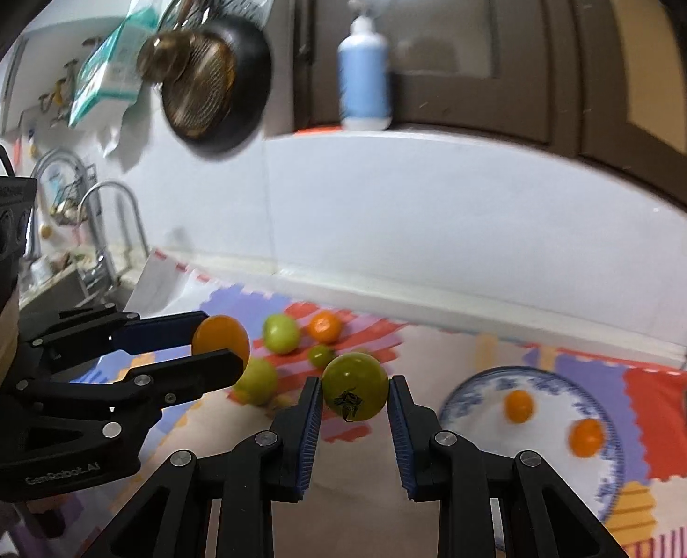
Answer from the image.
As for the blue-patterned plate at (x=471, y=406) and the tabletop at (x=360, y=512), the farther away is the blue-patterned plate.
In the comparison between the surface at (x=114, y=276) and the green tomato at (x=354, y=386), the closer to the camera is the green tomato at (x=354, y=386).
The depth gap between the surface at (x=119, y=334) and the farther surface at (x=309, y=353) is 20.6 cm.
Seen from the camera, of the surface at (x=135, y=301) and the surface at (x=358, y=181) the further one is the surface at (x=135, y=301).
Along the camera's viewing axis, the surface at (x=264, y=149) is 35.8 cm out.
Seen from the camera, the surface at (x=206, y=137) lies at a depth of 34.4 cm.
